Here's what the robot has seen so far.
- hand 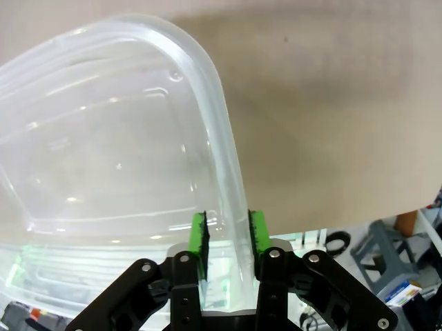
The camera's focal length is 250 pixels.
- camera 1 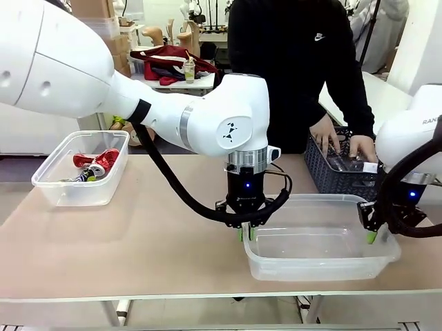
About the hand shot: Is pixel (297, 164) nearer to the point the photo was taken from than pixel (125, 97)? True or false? false
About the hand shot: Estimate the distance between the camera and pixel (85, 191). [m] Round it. The distance between the camera and pixel (85, 191) comes out to 0.21 metres.
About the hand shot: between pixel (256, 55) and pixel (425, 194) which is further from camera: Checking pixel (256, 55) against pixel (425, 194), the farther from the camera turns out to be pixel (425, 194).
